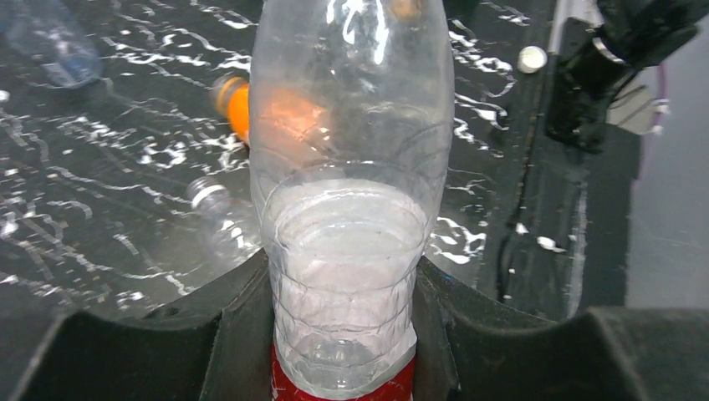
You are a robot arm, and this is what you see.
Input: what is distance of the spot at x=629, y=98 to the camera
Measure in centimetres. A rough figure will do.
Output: approx. 45 centimetres
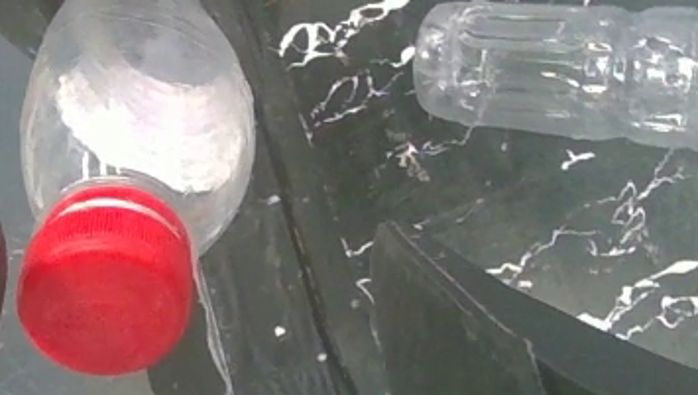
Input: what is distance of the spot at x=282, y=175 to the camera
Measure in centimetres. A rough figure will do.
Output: approx. 52 centimetres
